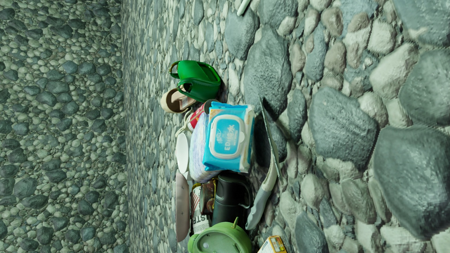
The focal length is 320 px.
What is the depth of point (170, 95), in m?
1.048
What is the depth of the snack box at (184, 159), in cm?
107.0
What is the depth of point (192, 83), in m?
0.803
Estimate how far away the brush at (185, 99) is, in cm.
97.0
